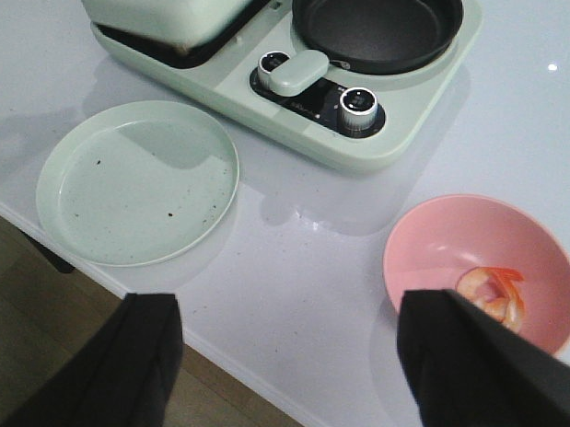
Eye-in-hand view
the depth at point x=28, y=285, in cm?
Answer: 127.2 cm.
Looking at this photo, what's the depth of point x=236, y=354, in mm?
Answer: 359 mm.
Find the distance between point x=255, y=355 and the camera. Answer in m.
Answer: 0.358 m.
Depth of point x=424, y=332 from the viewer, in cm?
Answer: 9.5 cm.
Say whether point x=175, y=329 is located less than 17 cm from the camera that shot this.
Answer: Yes.
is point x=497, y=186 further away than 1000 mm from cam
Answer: No.
